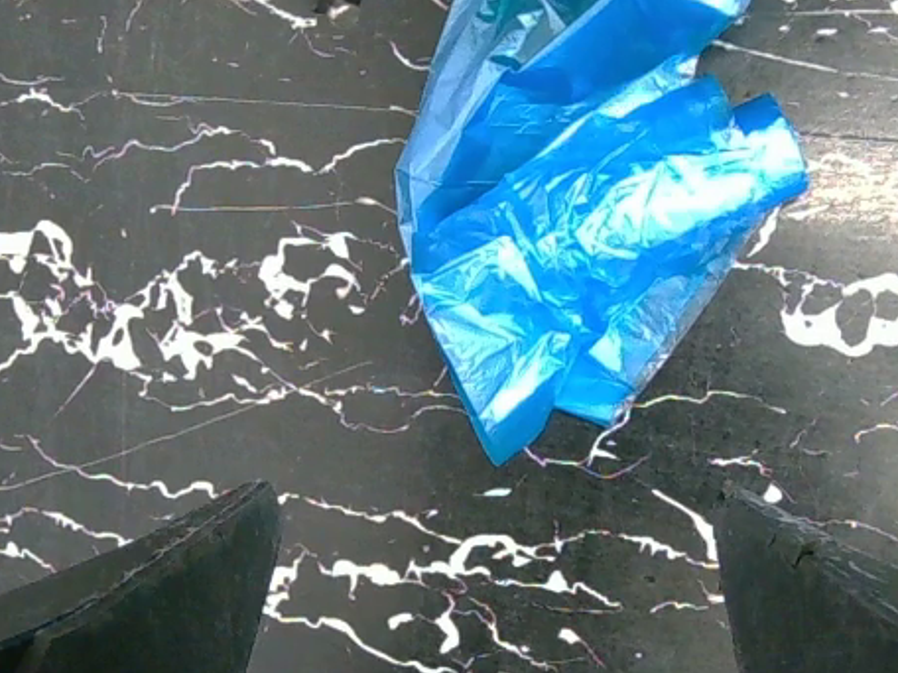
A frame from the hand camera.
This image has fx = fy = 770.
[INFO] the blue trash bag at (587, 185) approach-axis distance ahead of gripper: 10.8 cm
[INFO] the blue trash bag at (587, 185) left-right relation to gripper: right
